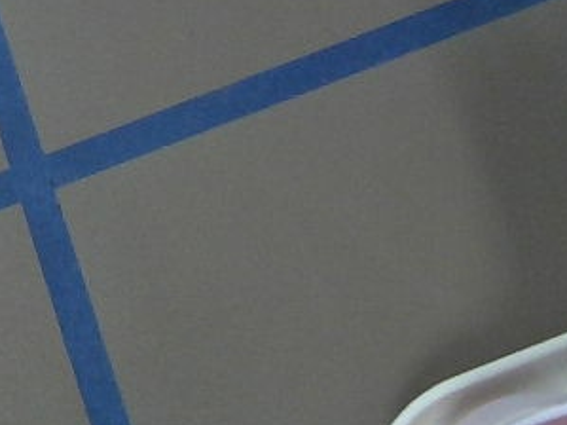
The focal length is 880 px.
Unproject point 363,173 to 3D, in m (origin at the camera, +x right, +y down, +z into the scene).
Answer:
(0.022, -0.011, 0.239)

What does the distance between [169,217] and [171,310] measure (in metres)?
0.025

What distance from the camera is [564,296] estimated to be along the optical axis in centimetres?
23.1

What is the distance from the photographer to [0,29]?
0.832ft

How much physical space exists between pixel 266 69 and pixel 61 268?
0.255 feet

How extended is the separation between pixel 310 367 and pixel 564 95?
0.328 feet

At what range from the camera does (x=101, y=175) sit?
0.248 meters

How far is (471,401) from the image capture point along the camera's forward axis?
0.231 meters

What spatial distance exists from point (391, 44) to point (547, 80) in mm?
44

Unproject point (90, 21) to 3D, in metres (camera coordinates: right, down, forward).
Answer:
(-0.055, -0.054, 0.251)

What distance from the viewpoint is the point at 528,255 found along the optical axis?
0.233m

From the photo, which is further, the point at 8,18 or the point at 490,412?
the point at 8,18

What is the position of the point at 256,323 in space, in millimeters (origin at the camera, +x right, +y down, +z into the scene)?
(-7, 29, 240)

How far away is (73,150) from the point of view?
9.80 inches

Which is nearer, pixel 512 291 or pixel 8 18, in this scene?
pixel 512 291

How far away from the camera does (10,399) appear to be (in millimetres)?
247

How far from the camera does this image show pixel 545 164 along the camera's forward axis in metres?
0.233

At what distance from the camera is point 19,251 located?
24.9cm

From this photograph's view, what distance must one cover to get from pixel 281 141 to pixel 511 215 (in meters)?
0.065

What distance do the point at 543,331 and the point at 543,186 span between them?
0.038 meters
